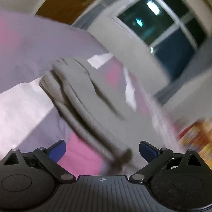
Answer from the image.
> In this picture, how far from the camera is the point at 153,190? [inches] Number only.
1.8
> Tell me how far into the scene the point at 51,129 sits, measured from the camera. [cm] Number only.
12.9
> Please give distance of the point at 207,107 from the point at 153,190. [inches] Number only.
87.2
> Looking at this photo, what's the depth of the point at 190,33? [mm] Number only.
1590
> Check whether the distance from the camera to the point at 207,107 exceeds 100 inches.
No
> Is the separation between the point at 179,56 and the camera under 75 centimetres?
No
